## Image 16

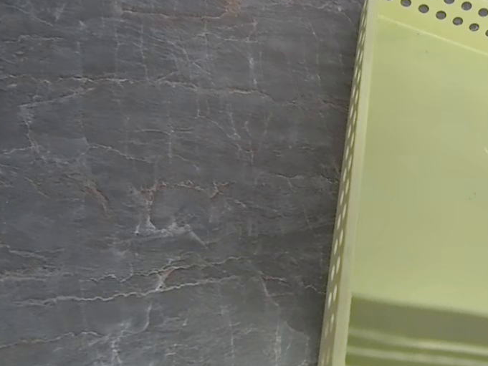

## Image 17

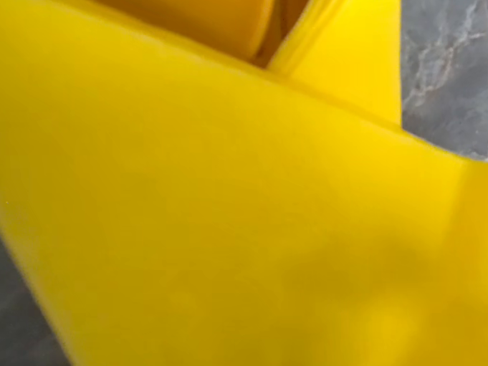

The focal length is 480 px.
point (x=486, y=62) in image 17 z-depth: 11.1 centimetres
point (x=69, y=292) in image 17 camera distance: 8.5 centimetres
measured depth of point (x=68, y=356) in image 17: 8.9 centimetres
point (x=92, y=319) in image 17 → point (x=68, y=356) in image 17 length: 0.8 centimetres
